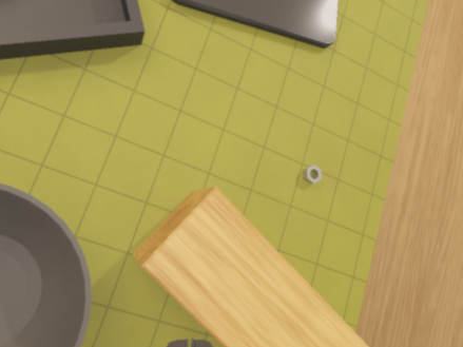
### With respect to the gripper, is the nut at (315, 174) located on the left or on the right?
right

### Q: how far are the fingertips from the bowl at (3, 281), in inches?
approx. 6.5 in

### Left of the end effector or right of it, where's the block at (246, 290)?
right

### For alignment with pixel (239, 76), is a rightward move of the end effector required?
yes

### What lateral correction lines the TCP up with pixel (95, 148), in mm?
left by 64 mm

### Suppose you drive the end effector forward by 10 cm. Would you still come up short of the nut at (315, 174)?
yes

